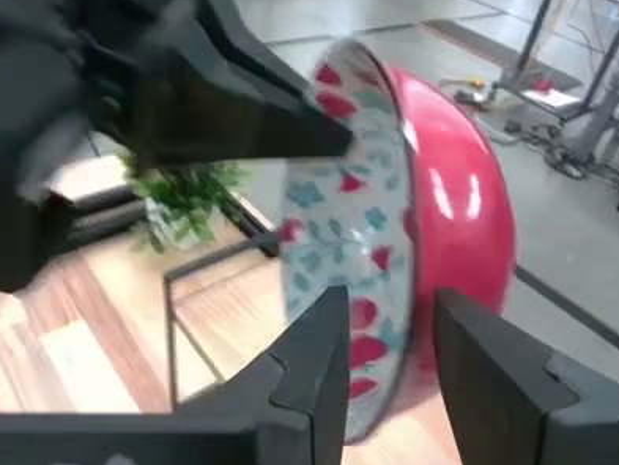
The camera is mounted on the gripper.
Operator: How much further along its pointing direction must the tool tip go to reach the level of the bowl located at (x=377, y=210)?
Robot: 9.5 cm
